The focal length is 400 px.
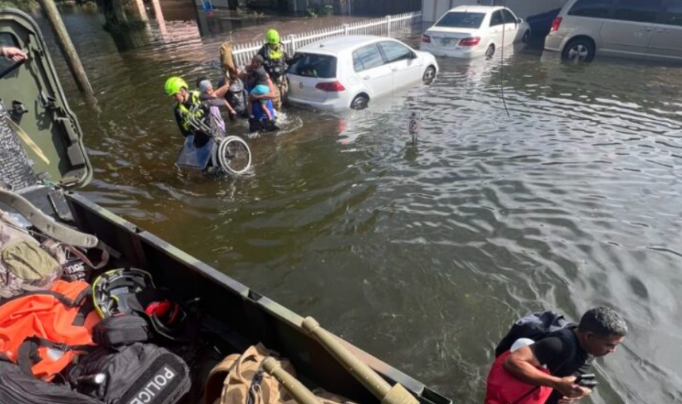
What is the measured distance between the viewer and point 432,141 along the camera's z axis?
8.14 meters

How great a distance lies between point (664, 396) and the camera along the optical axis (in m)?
3.42

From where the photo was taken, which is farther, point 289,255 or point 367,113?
point 367,113

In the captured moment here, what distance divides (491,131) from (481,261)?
14.5 feet

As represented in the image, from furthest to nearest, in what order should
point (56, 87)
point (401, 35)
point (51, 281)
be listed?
point (401, 35)
point (56, 87)
point (51, 281)

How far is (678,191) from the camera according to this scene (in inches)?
242

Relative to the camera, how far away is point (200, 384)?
3.02m

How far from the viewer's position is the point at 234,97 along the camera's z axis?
30.3ft

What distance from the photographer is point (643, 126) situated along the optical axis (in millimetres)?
8609

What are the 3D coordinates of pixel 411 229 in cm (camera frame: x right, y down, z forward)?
(96, 38, 554)

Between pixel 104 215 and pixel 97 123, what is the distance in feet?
23.8

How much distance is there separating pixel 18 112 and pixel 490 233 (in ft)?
18.9

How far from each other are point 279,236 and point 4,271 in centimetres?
297

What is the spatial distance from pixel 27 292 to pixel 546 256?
5206 millimetres

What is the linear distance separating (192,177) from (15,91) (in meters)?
3.11

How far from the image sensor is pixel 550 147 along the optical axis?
772 centimetres

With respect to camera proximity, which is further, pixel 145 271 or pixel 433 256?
pixel 433 256

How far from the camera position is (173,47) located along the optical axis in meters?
18.7

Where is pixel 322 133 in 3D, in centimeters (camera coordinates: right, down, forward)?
(-41, -148, 880)

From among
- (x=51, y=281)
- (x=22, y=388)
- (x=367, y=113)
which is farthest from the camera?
(x=367, y=113)

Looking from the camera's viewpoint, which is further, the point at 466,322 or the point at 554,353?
the point at 466,322

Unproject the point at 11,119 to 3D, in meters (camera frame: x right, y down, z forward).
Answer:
(-3.47, -0.87, 4.25)

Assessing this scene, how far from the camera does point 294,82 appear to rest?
9492 mm
